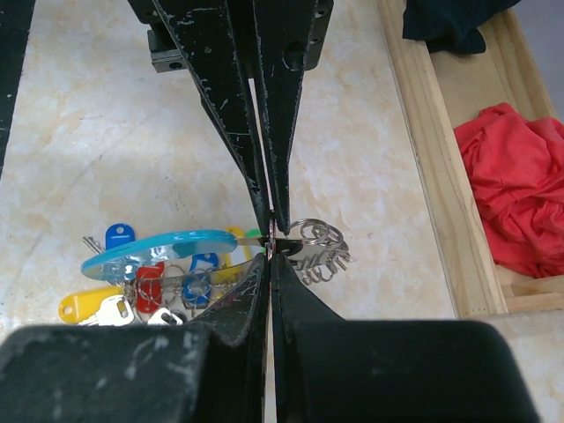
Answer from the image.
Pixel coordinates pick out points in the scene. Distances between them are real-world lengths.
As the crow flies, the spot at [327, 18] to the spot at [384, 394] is 14.3 centimeters.
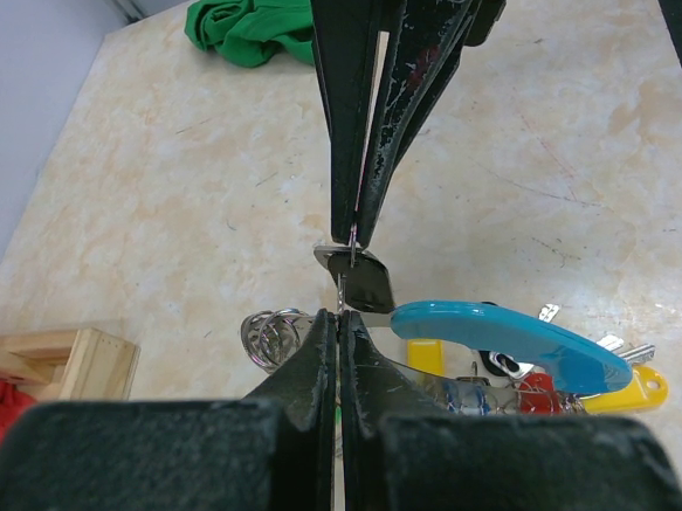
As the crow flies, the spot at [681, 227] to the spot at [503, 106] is 15.4 centimeters.
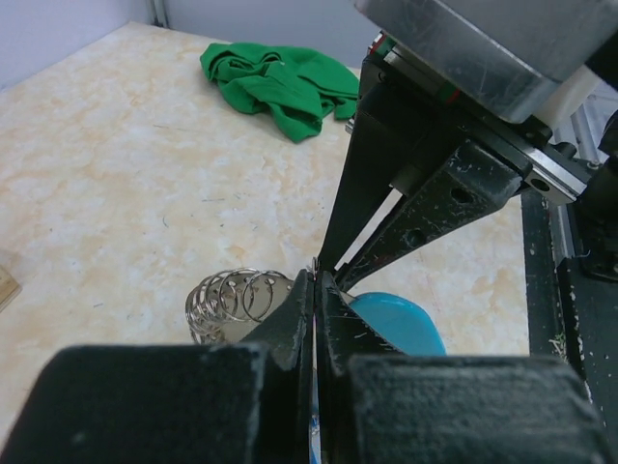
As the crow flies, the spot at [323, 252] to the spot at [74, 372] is 14.2 centimeters.
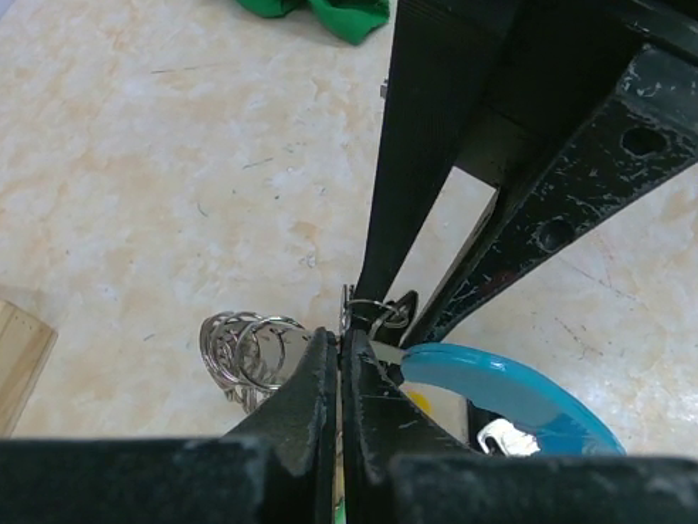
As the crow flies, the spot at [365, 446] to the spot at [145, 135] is 44.5 centimeters.
